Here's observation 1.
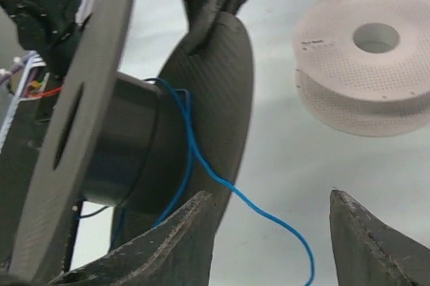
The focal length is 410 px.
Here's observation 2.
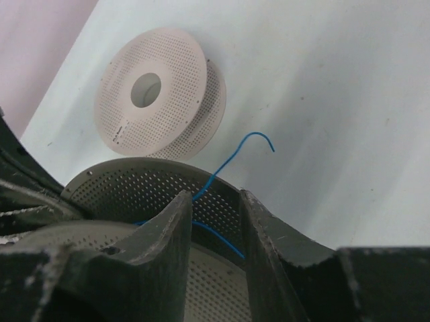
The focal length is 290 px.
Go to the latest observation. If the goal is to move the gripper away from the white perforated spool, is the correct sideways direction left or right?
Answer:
Right
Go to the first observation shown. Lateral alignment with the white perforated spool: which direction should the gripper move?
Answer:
Right
